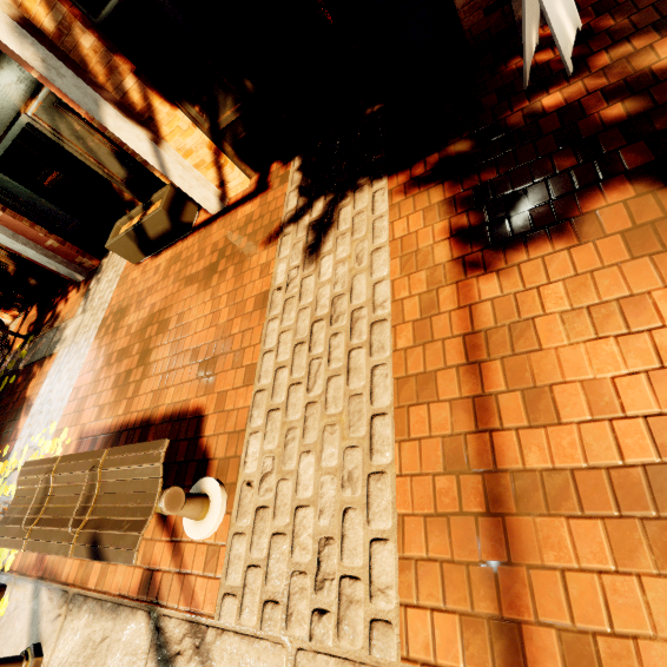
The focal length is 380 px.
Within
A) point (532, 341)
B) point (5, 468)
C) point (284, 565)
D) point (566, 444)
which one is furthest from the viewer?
point (5, 468)

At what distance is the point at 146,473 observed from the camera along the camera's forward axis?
8.34ft

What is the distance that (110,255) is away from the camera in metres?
7.23

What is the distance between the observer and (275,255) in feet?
12.8

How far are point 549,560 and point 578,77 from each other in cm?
308

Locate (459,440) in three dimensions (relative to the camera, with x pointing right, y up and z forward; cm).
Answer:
(68, -57, 204)

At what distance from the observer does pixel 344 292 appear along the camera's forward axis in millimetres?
3016

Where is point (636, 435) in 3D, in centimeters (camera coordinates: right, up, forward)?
(130, -43, 162)

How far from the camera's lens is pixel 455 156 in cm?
301

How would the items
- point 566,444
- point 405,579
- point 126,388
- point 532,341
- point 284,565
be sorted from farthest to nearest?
point 126,388 → point 284,565 → point 532,341 → point 405,579 → point 566,444

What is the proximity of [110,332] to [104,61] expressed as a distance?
341 centimetres

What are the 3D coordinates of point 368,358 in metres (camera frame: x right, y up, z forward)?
(0.24, -0.17, 2.60)

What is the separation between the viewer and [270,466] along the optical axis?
2.68 meters

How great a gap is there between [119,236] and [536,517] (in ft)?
19.7

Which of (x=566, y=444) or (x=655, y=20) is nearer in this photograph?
(x=566, y=444)

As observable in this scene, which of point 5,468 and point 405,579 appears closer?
point 405,579

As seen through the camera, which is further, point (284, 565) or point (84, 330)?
point (84, 330)

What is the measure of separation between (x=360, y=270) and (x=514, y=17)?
2.49m

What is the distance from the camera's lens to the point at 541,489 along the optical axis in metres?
1.74

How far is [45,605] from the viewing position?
11.4 feet

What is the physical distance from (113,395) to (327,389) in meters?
3.27

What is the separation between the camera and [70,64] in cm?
372

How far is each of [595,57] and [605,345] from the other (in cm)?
223
